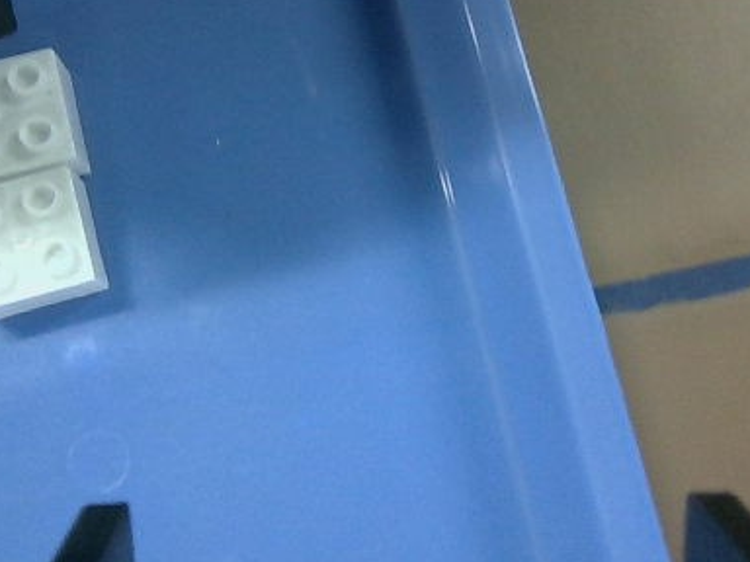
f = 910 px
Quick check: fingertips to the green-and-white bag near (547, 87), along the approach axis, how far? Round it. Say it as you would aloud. Not visible.
left or right for the blocks near (16, 176) Left.
